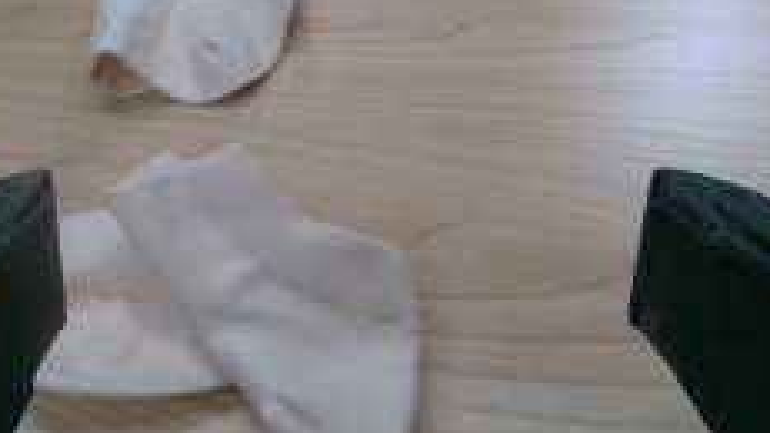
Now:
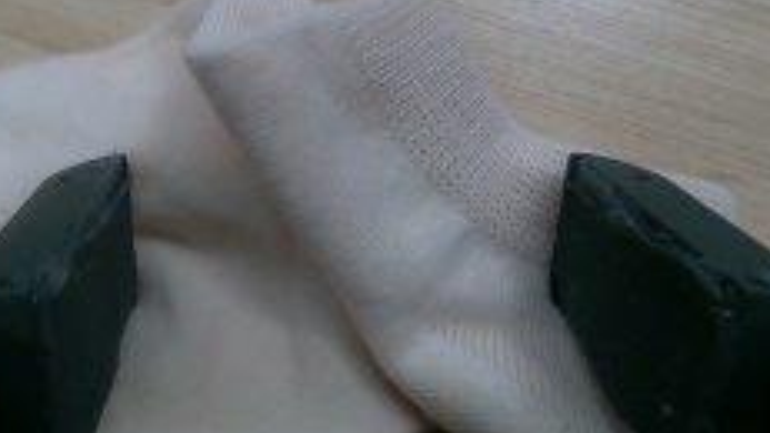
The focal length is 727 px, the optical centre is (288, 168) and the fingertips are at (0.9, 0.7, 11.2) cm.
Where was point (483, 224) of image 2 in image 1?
[267, 268]
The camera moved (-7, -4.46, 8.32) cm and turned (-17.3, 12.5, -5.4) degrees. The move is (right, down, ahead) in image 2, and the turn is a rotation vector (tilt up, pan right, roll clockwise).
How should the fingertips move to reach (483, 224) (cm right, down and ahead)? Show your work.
Same point in image 1: (267, 268)
Lens distortion: small
Corrected for the turn = (267, 268) rotated by (17.3, -12.5, 5.4) degrees = (104, 36)
Disparity in x = 104 - 483 = -379 px
Pixels from centre = 104 - 288 = -184 px
Depth = (focal length · move right - pixels from centre · move ahead) / disparity = (727 · (-7) - (-184) · 8.32) / (-379) = (-5089 - (-1530.88)) / (-379) = -3558.12 / (-379) = 9.4 cm
Right of the camera = (x - centre x) · depth / focal length = (483 - 288) · 9.4 / 727 = 2.5 cm
Down from the camera = (y - centre y) · depth / focal length = (224 - 168) · 9.4 / 727 = 0.7 cm
From the fingertips = (right, down, depth) - fingertips = (2.5, 0.7, 9.4) - (0.9, 0.7, 11.2) = (1.6, 0.0, -1.8) cm
If I closed now, would that point be between the fingertips? yes
